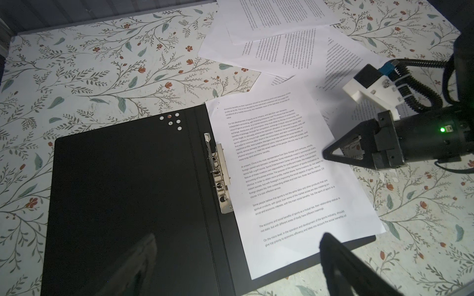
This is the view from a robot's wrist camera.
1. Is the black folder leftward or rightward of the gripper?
left
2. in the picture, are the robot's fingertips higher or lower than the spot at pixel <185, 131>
lower
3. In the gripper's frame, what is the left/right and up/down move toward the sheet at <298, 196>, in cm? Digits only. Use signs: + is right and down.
10.7, 10.8
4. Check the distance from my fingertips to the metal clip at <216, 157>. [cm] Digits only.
20.6
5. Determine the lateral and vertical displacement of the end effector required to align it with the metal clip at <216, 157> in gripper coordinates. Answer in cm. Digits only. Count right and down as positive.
-3.3, 5.8
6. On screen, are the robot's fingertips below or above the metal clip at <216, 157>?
below
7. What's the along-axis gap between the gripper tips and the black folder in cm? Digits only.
14.3
